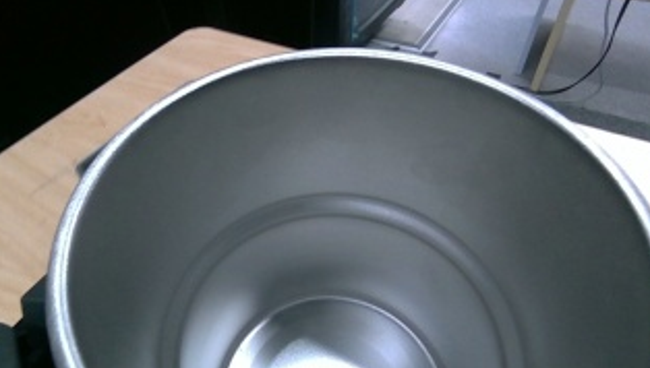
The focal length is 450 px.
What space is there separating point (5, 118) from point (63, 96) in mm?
152

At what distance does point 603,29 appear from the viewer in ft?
6.13

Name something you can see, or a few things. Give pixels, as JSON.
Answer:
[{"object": "round stainless-steel cup", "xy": [359, 267]}]

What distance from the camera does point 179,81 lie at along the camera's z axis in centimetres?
46.1

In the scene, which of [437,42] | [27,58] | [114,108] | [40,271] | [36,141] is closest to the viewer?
[40,271]

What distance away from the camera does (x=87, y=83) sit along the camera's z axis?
1144 mm

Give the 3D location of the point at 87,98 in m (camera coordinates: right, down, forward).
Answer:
(-0.242, -0.088, 0.444)

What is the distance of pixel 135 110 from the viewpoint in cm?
42.6

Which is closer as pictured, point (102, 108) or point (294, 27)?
point (102, 108)

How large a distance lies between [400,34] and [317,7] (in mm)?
591

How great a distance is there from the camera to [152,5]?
1.26 m

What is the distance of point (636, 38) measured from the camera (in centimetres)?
182.0

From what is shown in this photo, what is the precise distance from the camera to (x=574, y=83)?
161.1cm

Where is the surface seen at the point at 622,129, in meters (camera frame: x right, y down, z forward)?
(0.896, -0.164, 1.438)

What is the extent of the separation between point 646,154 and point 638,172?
0.03 m

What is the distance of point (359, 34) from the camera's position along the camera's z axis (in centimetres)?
174.6

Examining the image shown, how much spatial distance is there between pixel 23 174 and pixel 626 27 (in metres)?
2.17

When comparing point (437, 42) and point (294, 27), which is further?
point (437, 42)
